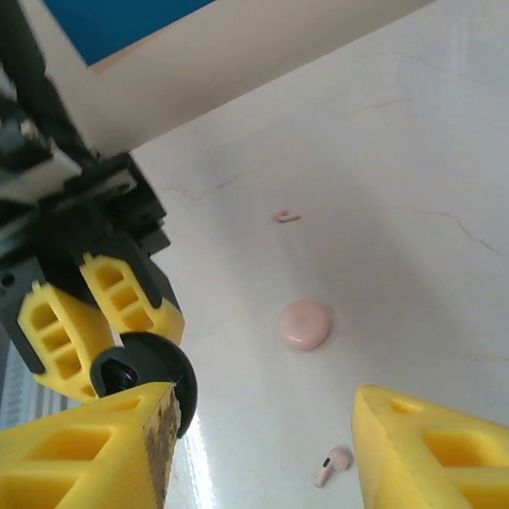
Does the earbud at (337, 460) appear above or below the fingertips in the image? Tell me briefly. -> In the image, the earbud at (337, 460) is below the fingertips.
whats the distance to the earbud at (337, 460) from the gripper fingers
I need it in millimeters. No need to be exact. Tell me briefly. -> 272 mm, roughly.
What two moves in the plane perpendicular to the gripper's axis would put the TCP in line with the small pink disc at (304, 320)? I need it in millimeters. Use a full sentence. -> It's 39 mm right and 159 mm down in the gripper's frame.
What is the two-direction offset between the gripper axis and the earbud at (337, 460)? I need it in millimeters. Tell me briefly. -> Move the gripper 59 mm right and 219 mm down.
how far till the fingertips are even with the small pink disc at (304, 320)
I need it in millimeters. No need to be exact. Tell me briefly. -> Around 253 mm forward.
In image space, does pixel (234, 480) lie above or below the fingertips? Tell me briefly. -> In the photo, pixel (234, 480) is below the fingertips.
